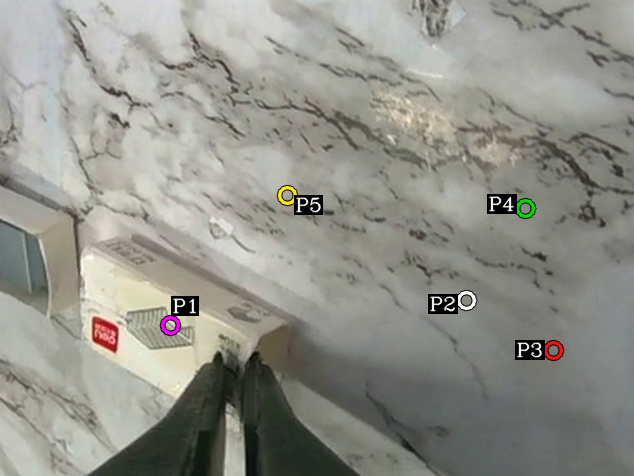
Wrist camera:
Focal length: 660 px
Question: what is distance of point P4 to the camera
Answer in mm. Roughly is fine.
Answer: 110

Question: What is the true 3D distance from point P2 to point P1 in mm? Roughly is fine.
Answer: 69

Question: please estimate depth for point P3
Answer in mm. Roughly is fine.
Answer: 115

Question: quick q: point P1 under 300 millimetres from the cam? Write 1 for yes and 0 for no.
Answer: 1

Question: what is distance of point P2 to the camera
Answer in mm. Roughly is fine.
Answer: 122

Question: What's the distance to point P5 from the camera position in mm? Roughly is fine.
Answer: 137

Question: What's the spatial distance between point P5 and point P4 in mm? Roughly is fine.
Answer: 49

